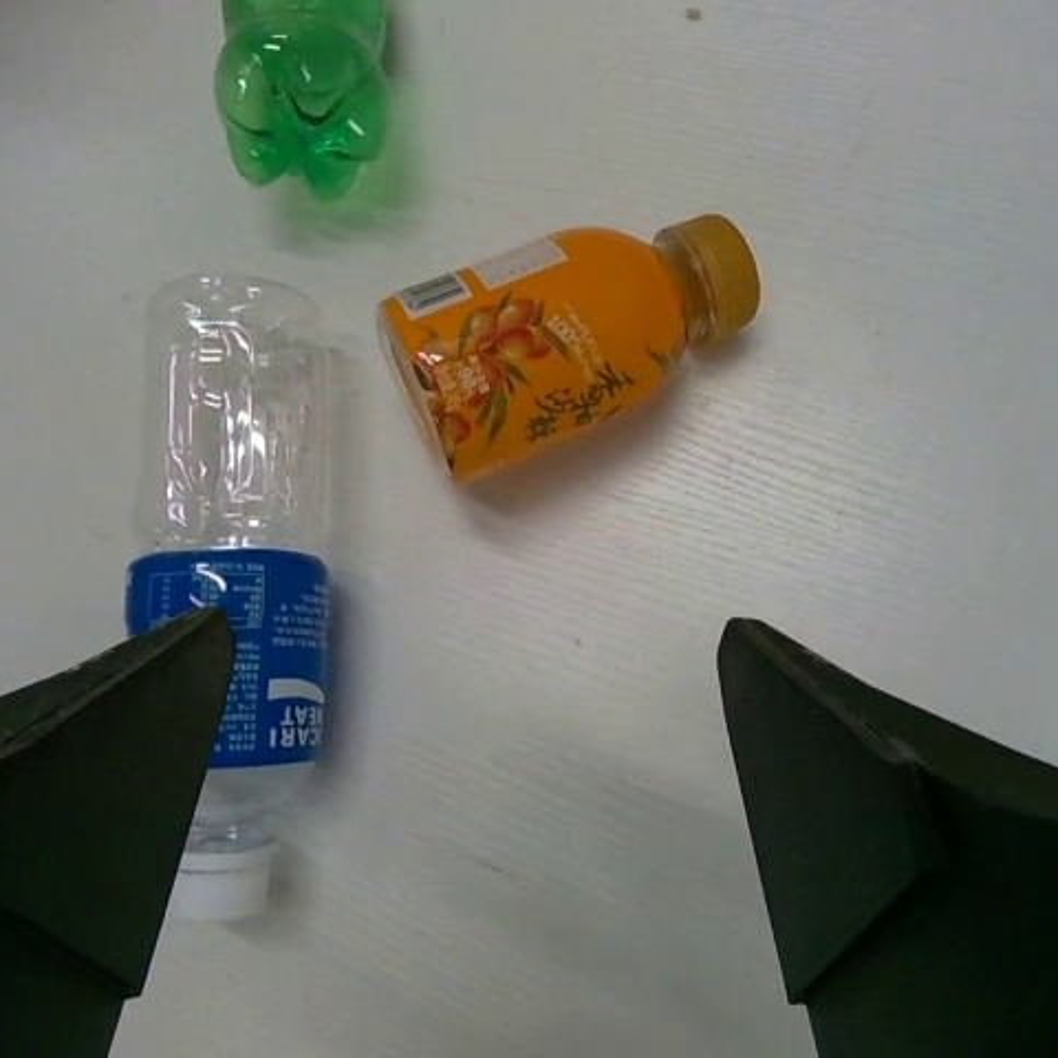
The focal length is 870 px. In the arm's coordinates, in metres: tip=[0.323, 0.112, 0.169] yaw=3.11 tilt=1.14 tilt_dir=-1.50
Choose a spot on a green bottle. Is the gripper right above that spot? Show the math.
Green bottle: at (305, 89)
Going straight down, the gripper lands at: (592, 694)
Offset right in the picture ≈ -0.084 m
Offset up in the picture ≈ 0.198 m
Picture right, in the arm's axes = (cos(yaw), sin(yaw)) = (cos(3.11), sin(3.11)) = (-1.000, 0.032)
Picture up, in the arm's axes = (-sin(yaw), cos(yaw)) = (-0.032, -1.000)
Move = offset right × picture right + offset up × picture up = -0.084 × (-1.000, 0.032) + 0.198 × (-0.032, -1.000) = (0.078, -0.201) m
Goal = tip + move = (0.323, 0.112) + (0.078, -0.201) = (0.401, -0.089) m
Distance to move = √(0.078² + (-0.201)²) = 0.216 m
Lined up (within 0.02 m)? 0.216 ≥ 0.02, so no
